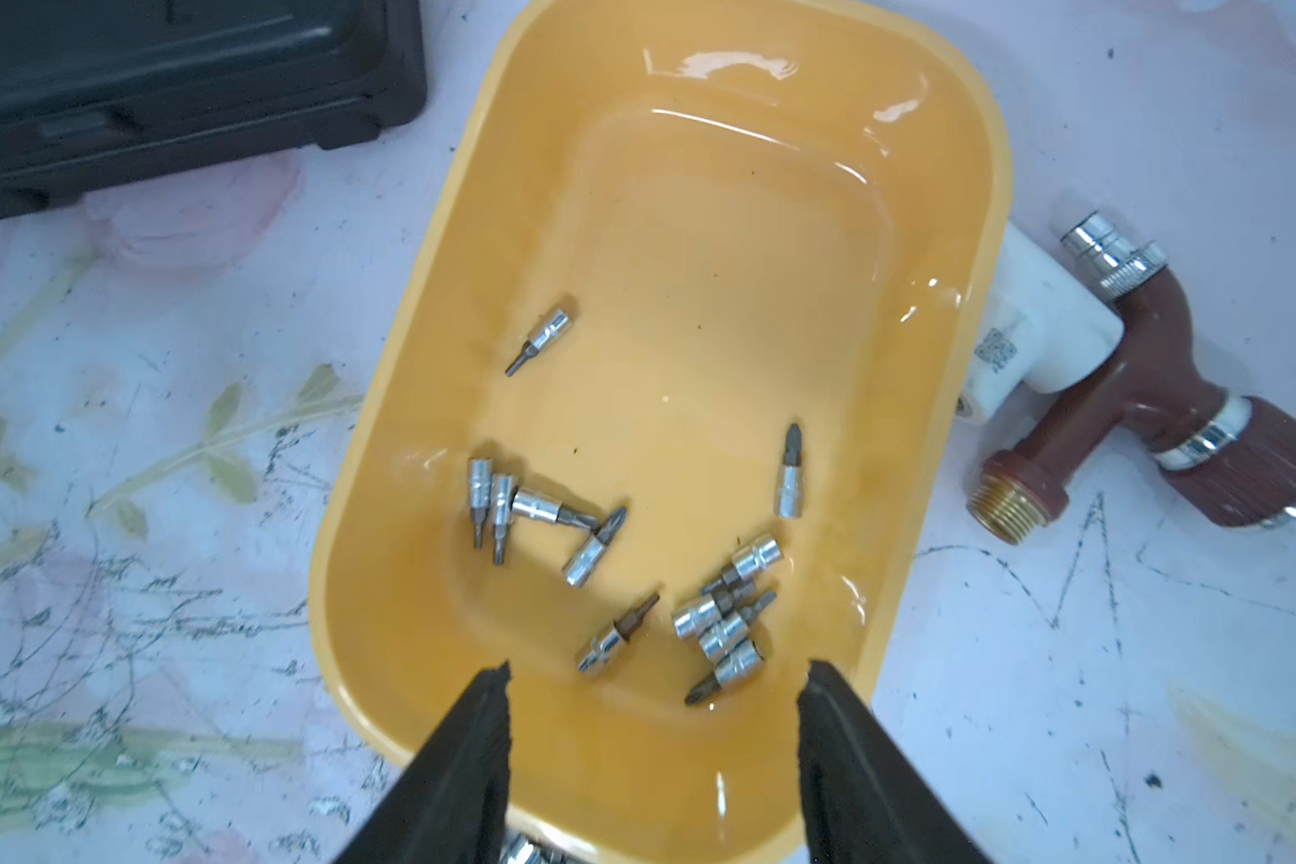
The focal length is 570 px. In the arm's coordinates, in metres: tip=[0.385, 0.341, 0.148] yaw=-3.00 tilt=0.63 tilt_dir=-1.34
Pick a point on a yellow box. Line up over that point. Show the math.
Yellow box: at (732, 170)
Spot straight below the gripper: (671, 567)
Gap right in the picture ≈ 0.025 m
Gap up in the picture ≈ 0.149 m
Picture right, in the arm's axes = (cos(yaw), sin(yaw)) = (cos(-3.00), sin(-3.00)) = (-0.990, -0.141)
Picture up, in the arm's axes = (-sin(yaw), cos(yaw)) = (0.141, -0.990)
Move = gap right × picture right + gap up × picture up = 0.025 × (-0.990, -0.141) + 0.149 × (0.141, -0.990) = (-0.004, -0.151) m
Goal = tip + move = (0.385, 0.341) + (-0.004, -0.151) = (0.381, 0.190) m
Distance to move = √((-0.004)² + (-0.151)²) = 0.151 m
Lined up before the move (within 0.02 m)? 0.151 ≥ 0.02, so no
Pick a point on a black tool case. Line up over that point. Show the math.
Black tool case: at (96, 30)
Spot straight below the gripper: (671, 567)
Gap right in the picture ≈ -0.203 m
Gap up in the picture ≈ 0.176 m
Picture right, in the arm's axes = (cos(yaw), sin(yaw)) = (cos(-3.00), sin(-3.00)) = (-0.990, -0.141)
Picture up, in the arm's axes = (-sin(yaw), cos(yaw)) = (0.141, -0.990)
Move = gap right × picture right + gap up × picture up = -0.203 × (-0.990, -0.141) + 0.176 × (0.141, -0.990) = (0.226, -0.146) m
Goal = tip + move = (0.385, 0.341) + (0.226, -0.146) = (0.611, 0.195) m
Distance to move = √(0.226² + (-0.146)²) = 0.269 m
Lined up before the move (within 0.02 m)? 0.269 ≥ 0.02, so no
